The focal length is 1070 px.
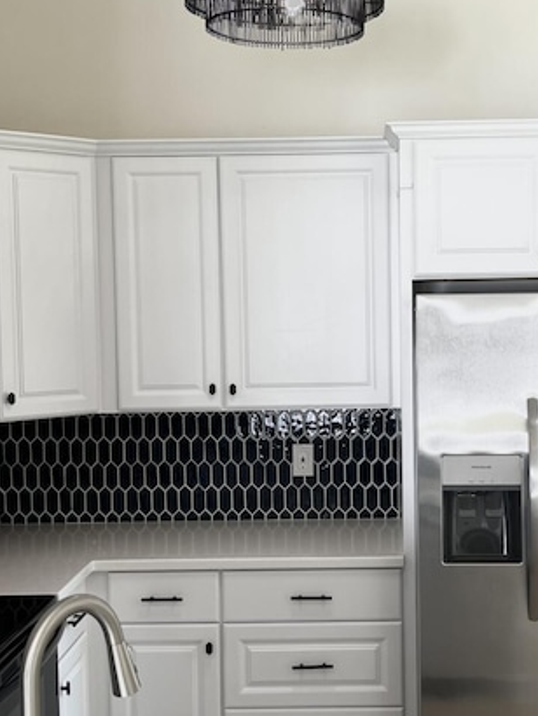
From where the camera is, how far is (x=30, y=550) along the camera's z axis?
353 centimetres

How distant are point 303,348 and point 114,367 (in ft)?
2.10

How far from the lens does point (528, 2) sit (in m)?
3.75

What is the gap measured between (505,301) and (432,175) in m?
0.45

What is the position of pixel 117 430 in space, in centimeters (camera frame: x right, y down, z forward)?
(-55, 26, 395)

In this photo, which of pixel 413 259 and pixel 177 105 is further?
pixel 177 105

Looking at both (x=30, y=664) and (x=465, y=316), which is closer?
(x=30, y=664)

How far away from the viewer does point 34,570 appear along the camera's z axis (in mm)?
3237

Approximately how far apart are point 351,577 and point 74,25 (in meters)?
2.21

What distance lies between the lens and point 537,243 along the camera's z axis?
3192 millimetres

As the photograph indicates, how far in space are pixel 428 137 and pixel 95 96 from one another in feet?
4.45

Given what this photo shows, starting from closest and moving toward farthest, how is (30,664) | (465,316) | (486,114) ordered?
(30,664), (465,316), (486,114)

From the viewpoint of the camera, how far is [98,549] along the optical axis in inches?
139

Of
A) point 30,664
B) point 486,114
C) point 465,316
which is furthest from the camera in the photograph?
point 486,114

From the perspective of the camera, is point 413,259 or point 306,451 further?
point 306,451

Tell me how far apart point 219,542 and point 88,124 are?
1.58m

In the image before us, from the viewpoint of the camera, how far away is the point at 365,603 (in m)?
3.33

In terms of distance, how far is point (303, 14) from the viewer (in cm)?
261

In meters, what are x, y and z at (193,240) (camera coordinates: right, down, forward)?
(-0.25, -0.40, 3.62)

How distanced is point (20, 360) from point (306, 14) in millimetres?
1482

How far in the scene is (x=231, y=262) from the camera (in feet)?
11.9

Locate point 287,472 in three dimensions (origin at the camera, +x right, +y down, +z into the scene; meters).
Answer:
(0.07, 0.42, 3.93)

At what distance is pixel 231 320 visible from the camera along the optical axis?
3.63m
